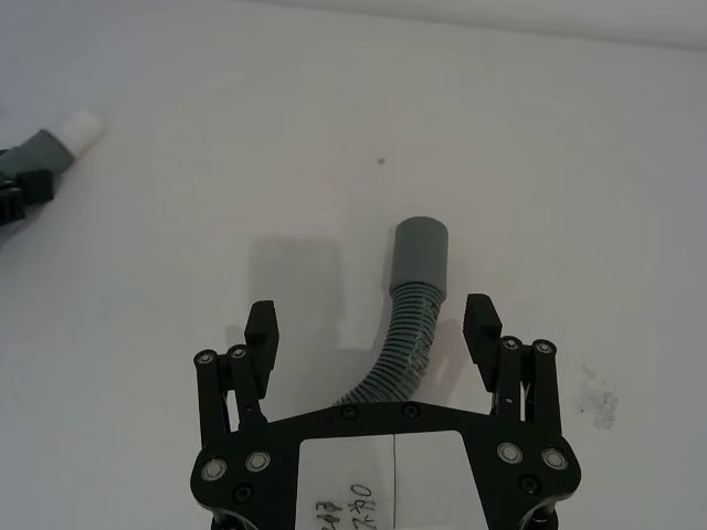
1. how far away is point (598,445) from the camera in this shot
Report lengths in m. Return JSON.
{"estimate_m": 0.195}
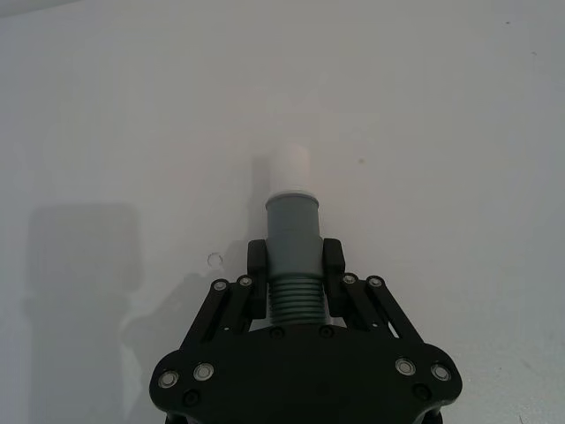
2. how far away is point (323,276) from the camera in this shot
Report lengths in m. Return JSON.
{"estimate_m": 0.154}
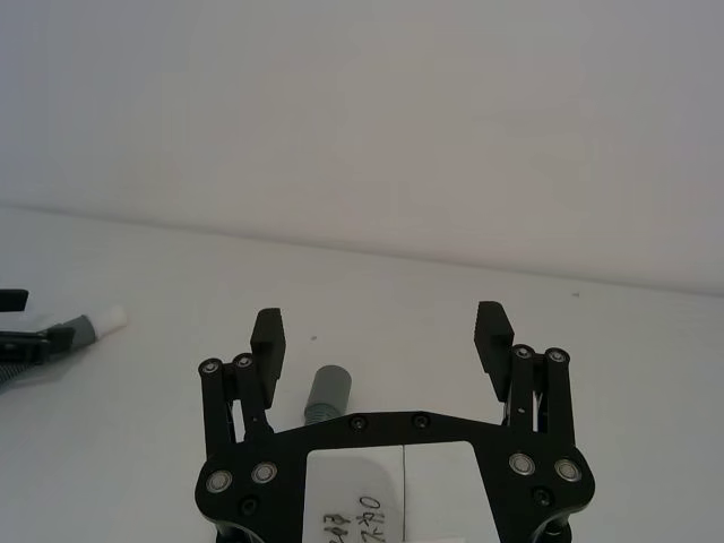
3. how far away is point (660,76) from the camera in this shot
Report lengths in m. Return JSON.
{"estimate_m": 0.400}
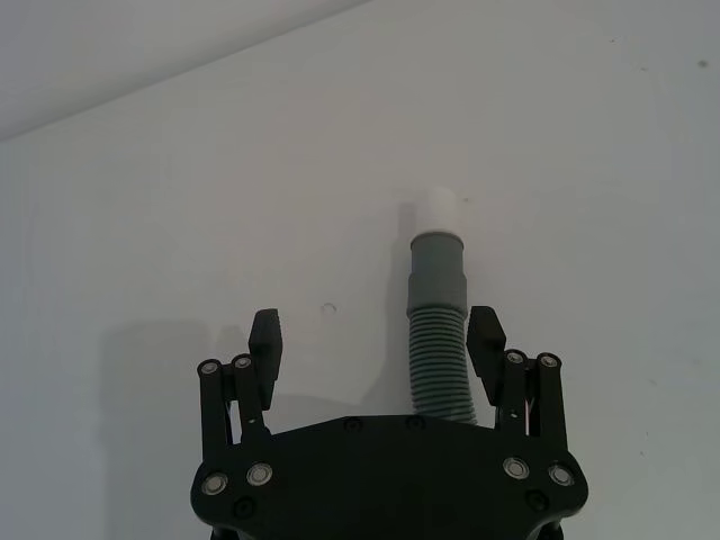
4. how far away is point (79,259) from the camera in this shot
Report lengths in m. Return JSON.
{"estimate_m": 0.236}
